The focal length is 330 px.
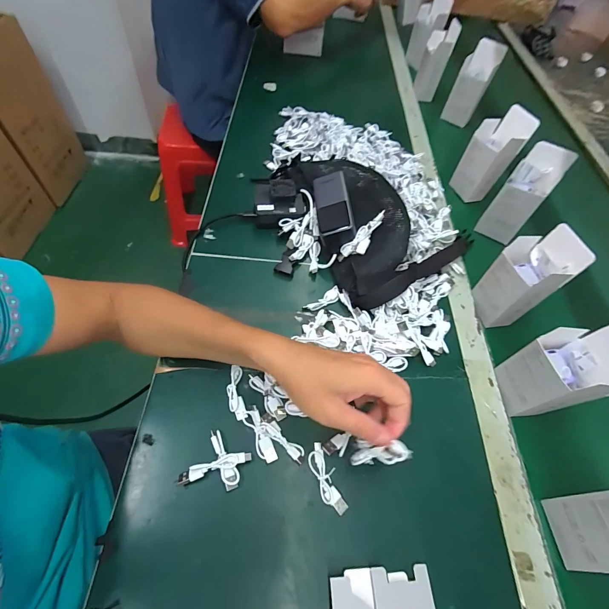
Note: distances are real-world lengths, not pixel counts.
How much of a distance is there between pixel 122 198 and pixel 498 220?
1473 mm

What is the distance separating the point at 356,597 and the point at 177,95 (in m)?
1.174

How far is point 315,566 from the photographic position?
0.313 meters

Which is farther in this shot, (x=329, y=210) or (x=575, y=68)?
(x=575, y=68)

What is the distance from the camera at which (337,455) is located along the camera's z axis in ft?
1.187

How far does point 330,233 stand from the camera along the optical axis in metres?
0.486

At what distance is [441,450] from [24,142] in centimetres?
153.0

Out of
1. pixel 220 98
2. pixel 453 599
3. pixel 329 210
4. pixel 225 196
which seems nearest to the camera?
pixel 453 599

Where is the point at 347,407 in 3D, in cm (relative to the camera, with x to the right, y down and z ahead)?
(3.9, 9.4, 29.9)

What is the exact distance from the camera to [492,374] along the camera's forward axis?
436 mm

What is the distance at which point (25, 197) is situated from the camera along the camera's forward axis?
1.171 meters

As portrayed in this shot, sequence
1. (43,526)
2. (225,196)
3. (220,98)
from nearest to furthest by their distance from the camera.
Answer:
(43,526) → (225,196) → (220,98)

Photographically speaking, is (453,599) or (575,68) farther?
(575,68)

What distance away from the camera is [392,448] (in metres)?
0.296

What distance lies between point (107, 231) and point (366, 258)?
1353mm

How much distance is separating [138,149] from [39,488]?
62.53 inches

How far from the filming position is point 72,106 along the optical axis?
137.2 centimetres

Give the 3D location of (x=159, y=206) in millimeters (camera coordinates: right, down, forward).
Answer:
(-660, -447, 1484)

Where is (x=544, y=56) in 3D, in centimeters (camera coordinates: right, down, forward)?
(74.9, -77.4, 101.8)

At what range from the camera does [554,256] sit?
0.404 meters

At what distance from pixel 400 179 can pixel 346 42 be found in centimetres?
63.4

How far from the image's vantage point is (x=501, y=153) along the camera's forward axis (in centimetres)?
55.3

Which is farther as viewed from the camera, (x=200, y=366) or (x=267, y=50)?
(x=267, y=50)
